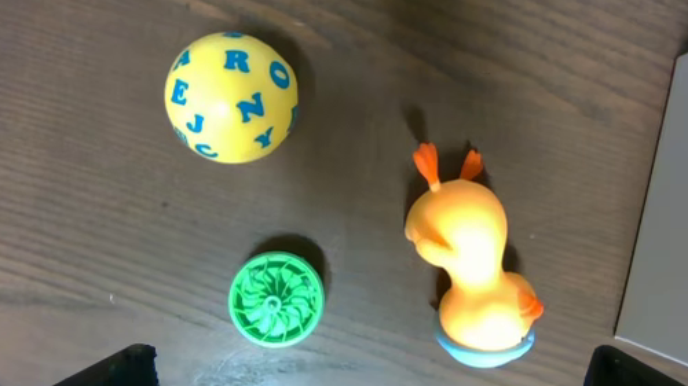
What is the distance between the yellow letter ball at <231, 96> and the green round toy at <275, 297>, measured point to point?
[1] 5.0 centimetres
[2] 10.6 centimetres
[2] 10.6 centimetres
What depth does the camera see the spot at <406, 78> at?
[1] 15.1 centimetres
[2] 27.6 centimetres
[2] 27.6 centimetres
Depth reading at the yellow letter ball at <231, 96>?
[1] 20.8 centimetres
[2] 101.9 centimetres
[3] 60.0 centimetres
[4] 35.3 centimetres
[1] 20.8 centimetres
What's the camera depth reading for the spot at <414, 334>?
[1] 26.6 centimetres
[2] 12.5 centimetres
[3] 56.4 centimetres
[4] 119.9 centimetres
[1] 26.6 centimetres
